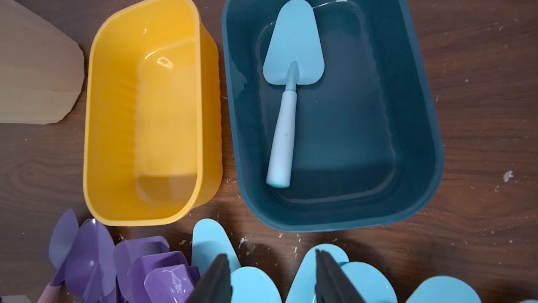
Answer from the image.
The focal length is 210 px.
Q: How far are the pincers' tips from the purple shovel at (64, 234)?
[a] 16 inches
[b] 26 inches
A: [a] 16 inches
Q: alignment move for the pink handle at (45, 302)?
[a] right: 13 inches; down: 10 inches
[b] right: 13 inches; up: 10 inches
[c] left: 13 inches; up: 10 inches
[d] left: 13 inches; down: 10 inches
A: [d] left: 13 inches; down: 10 inches
Q: Is the yellow box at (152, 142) found on the right side of the jaws from the camera's view?
[a] Yes
[b] No
A: [b] No
Q: What's the distance from my viewpoint to the yellow box?
[a] 13 inches
[b] 27 inches
[c] 59 inches
A: [a] 13 inches
Q: In this picture, how far from the camera is the pink handle at (45, 302)?
[a] 12 inches
[b] 7 inches
[c] 21 inches
A: [a] 12 inches
